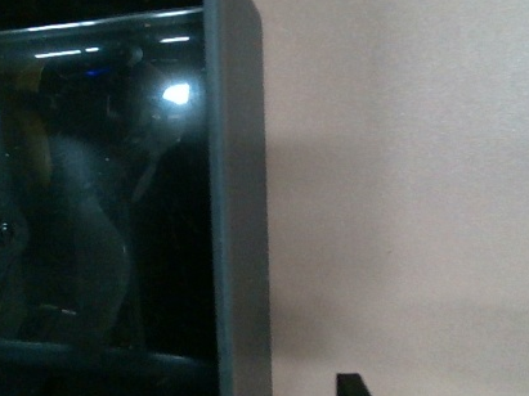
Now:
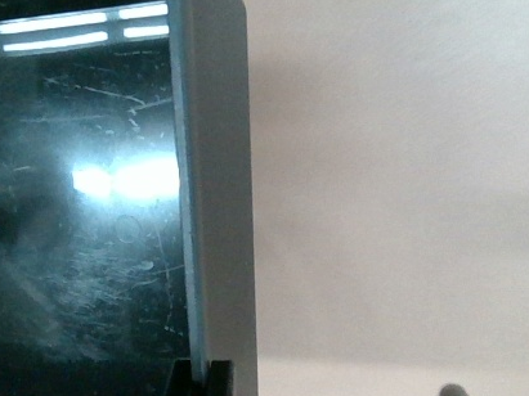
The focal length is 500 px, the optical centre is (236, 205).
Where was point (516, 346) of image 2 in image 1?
out of view
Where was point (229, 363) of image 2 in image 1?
on the gripper
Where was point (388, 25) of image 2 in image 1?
out of view
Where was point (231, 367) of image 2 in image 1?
on the gripper
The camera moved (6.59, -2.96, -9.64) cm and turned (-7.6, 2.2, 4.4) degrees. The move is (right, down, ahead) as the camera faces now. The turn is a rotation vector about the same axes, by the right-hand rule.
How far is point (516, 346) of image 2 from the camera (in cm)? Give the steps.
In image 1: out of view, so can't triangulate
Depth ≈ 32.2 cm
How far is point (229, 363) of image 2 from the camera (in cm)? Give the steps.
In image 1: it moves with the camera, so can't triangulate
Depth ≈ 15.6 cm
